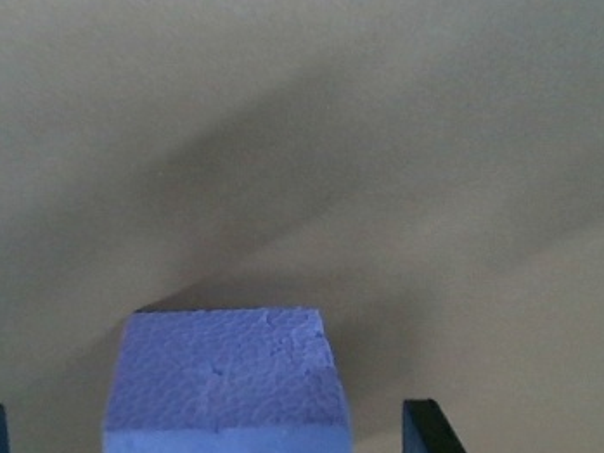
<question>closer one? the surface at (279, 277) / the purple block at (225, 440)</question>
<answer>the purple block at (225, 440)</answer>
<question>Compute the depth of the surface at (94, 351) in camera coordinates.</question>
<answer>21.3 cm</answer>
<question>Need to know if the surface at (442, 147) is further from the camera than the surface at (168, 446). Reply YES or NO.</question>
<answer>YES</answer>
